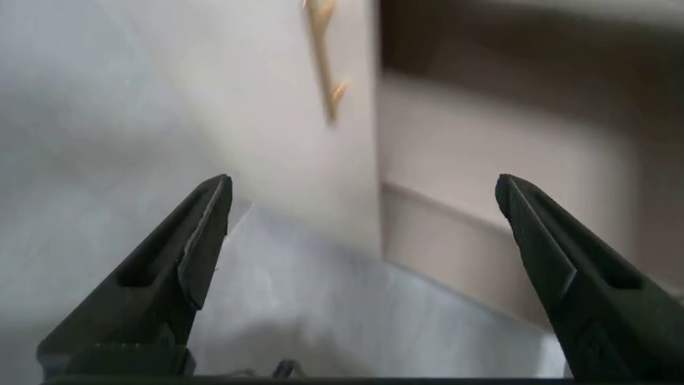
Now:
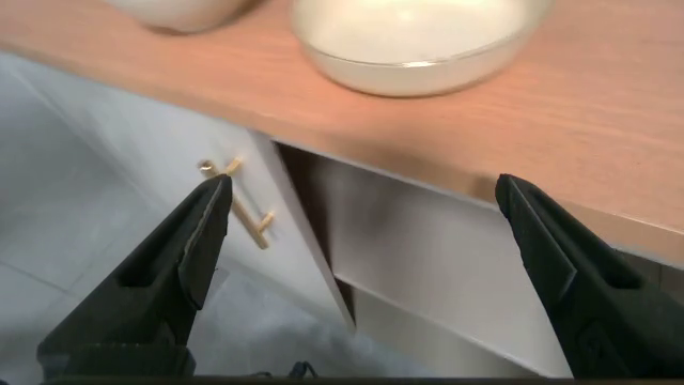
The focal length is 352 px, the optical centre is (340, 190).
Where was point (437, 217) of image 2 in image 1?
[486, 129]
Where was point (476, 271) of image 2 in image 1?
[528, 176]
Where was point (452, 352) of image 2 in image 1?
[481, 277]
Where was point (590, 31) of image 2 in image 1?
out of view
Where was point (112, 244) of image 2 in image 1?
[144, 155]
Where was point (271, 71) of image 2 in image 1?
out of view
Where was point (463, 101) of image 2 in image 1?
out of view
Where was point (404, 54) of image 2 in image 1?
out of view
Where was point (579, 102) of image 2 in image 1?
out of view
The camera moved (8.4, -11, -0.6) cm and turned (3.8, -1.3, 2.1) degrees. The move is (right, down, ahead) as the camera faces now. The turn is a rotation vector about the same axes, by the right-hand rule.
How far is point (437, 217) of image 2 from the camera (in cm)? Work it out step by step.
Match in image 1: (486, 129)
Lens distortion: small
Without the rotation = (486, 129) rotated by (-3.8, 1.3, -2.1) degrees = (492, 147)
Parallax in y = 147 - 217 = -70 px
Pixels from centre = 147 - 190 = -43 px
Depth = (focal length * move down - pixels from centre * move ahead) / parallax = (352 * (-11) - (-43) * (-0.6)) / (-70) = (-3872 - 25.8) / (-70) = -3897.8 / (-70) = 55.7 cm
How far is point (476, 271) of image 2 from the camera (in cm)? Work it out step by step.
Match in image 1: (528, 176)
Lens distortion: small
Without the rotation = (528, 176) rotated by (-3.8, 1.3, -2.1) degrees = (538, 192)
Parallax in y = 192 - 271 = -79 px
Pixels from centre = 192 - 190 = 2 px
Depth = (focal length * move down - pixels from centre * move ahead) / parallax = (352 * (-11) - 2 * (-0.6)) / (-79) = (-3872 - (-1.2)) / (-79) = -3870.8 / (-79) = 49.0 cm
